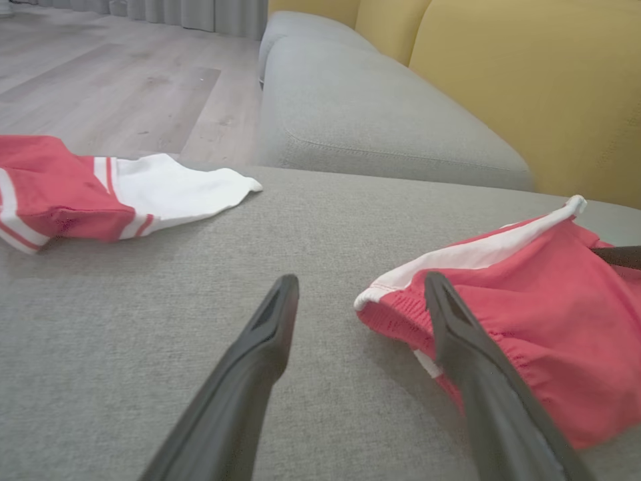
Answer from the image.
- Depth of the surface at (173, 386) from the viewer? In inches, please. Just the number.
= 6.3
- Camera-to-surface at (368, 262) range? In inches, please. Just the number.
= 9.7
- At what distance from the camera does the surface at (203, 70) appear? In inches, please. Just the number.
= 81.7
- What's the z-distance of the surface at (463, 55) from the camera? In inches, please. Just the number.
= 41.0
